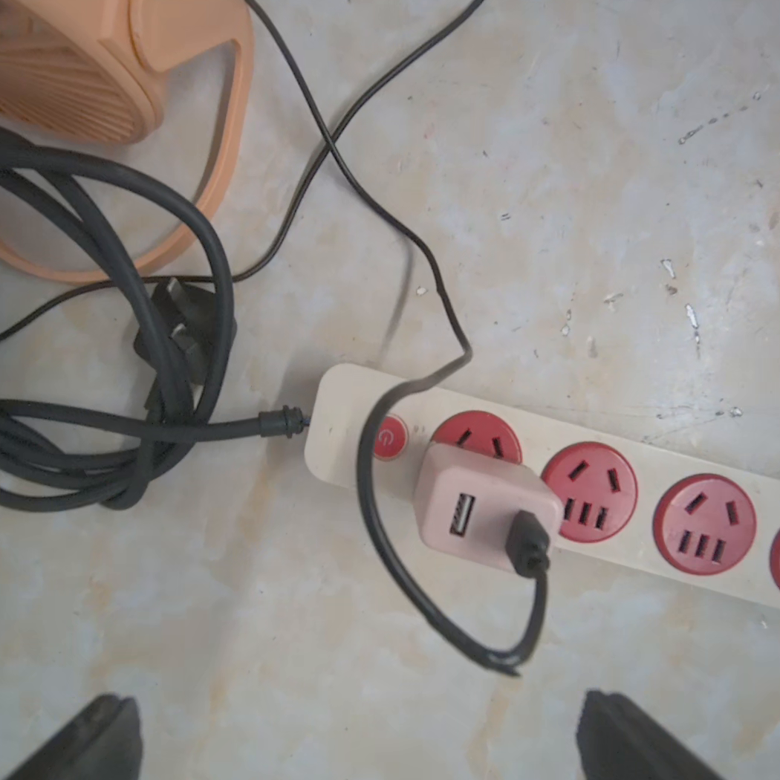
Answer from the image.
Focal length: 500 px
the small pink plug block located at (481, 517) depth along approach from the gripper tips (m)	0.062
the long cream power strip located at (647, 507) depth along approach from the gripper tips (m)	0.096
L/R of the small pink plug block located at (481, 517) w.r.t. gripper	right
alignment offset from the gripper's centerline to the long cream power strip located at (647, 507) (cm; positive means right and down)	11.6, 2.4
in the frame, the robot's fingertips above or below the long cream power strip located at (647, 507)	below
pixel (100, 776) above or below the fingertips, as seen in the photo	below
